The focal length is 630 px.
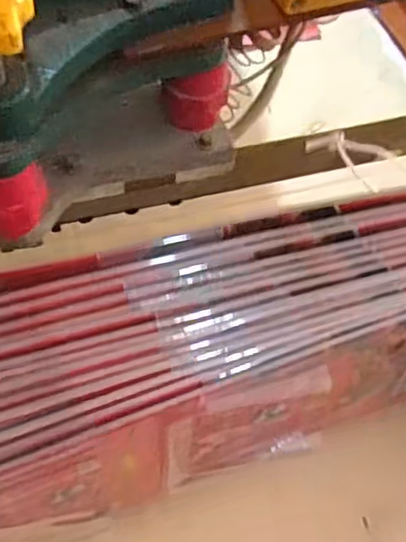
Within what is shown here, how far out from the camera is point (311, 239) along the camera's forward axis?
1.028ft

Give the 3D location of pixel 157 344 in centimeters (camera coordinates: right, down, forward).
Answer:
(-2.0, 3.2, 27.7)

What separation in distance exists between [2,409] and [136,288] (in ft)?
0.259

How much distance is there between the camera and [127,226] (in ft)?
1.487

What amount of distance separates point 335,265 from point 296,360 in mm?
53

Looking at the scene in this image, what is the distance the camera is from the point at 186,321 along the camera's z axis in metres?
0.283

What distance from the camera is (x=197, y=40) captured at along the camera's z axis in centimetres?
30.8

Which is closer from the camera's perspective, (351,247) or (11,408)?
(11,408)

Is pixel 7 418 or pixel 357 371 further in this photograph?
pixel 357 371

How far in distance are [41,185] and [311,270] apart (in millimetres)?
137

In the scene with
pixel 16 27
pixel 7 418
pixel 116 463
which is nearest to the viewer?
pixel 16 27

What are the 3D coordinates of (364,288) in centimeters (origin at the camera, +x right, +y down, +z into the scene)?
(7.6, 0.8, 30.7)

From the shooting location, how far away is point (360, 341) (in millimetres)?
301

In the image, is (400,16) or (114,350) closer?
(114,350)

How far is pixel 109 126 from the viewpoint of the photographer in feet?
1.078

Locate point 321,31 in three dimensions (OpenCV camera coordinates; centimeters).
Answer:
(10.7, -22.0, 57.8)

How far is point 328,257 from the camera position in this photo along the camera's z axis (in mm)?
310

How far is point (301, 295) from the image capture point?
30.0cm

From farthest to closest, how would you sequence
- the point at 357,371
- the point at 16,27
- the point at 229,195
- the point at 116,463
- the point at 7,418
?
the point at 229,195 → the point at 357,371 → the point at 116,463 → the point at 7,418 → the point at 16,27

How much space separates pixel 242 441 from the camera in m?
0.332

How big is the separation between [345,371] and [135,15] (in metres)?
0.200

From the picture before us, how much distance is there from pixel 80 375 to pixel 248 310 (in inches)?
3.21

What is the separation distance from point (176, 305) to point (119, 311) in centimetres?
2.6
